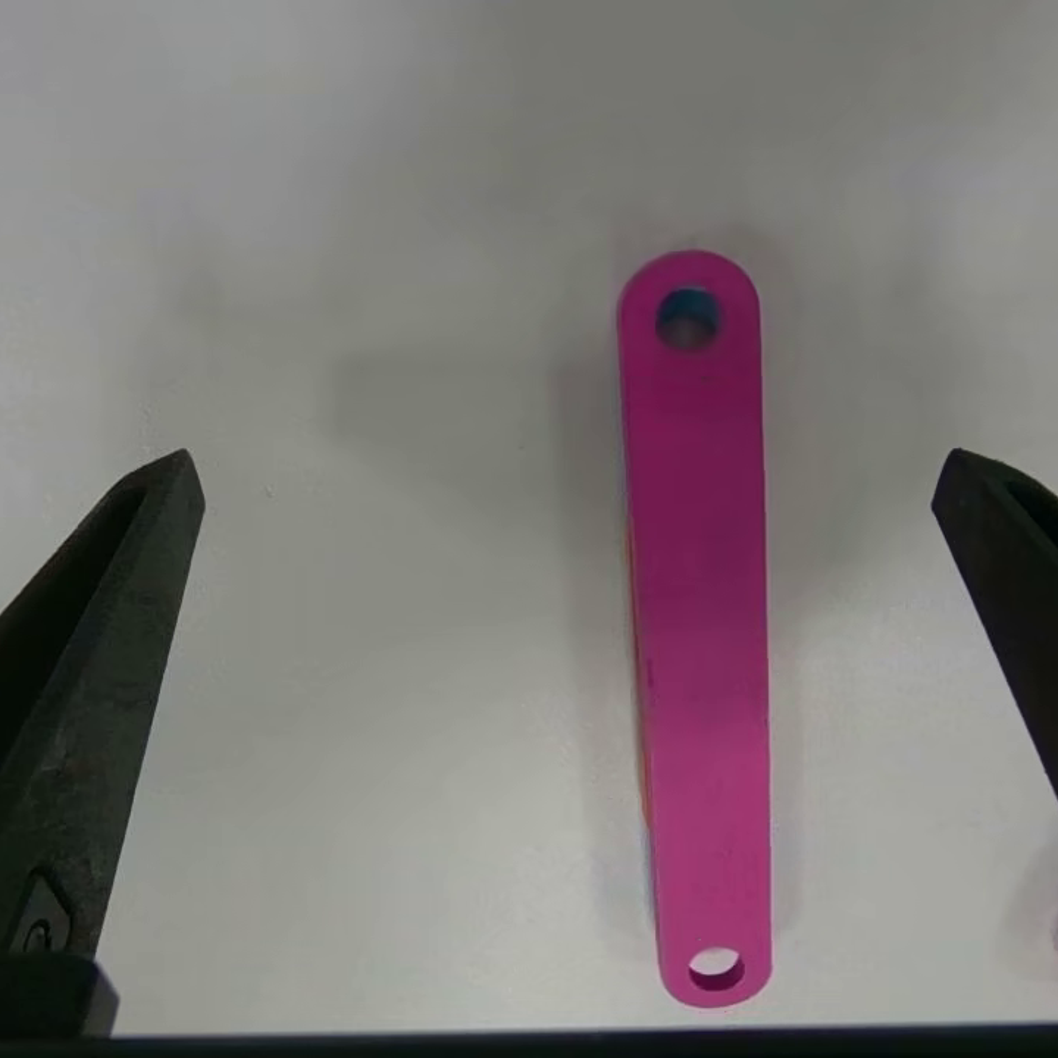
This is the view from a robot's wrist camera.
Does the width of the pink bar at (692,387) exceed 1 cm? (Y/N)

Y

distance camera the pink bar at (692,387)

about 5.3 in

